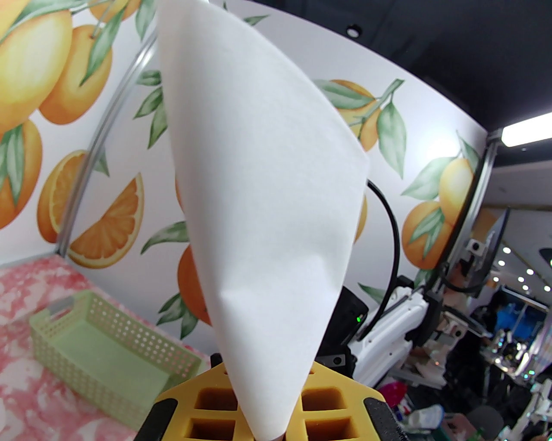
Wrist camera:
Say the depth of the spot at pixel <408, 91>. Answer in inches. Number only.
Answer: 26.2
Say the depth of the spot at pixel <68, 277>. Answer in inches. Number only.
Answer: 24.3
Say the depth of the spot at pixel <156, 280>. Answer in inches. Number only.
Answer: 28.6
Say the depth of the spot at pixel <373, 43>. Answer in inches. Number only.
Answer: 117.3
Say the depth of the spot at pixel <506, 133>. Answer in inches. Number only.
Answer: 20.9
Say the depth of the spot at pixel <119, 50>. Answer in inches. Number only.
Answer: 22.6
